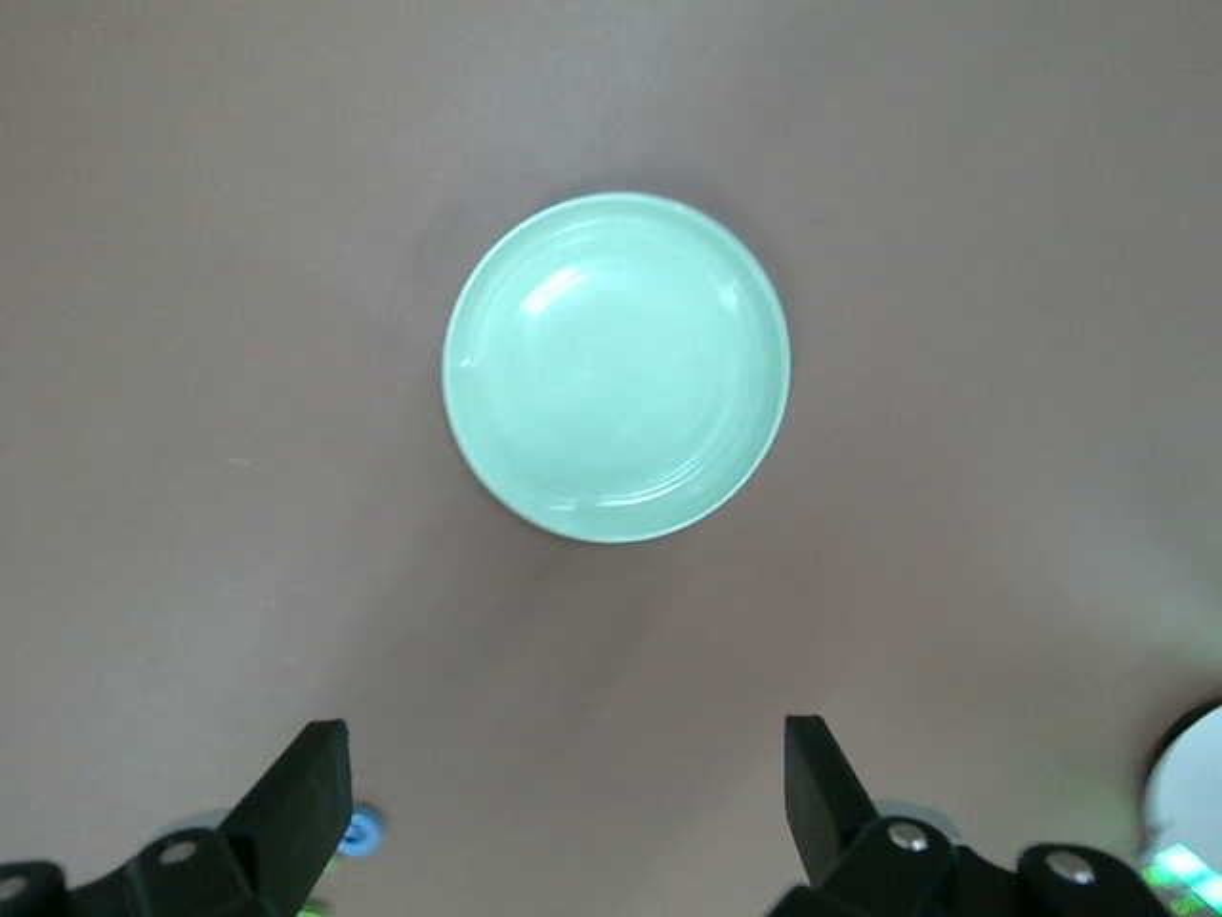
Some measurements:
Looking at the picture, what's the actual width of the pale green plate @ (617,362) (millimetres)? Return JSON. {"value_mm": 198}
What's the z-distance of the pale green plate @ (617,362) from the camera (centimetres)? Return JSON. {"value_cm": 44.3}
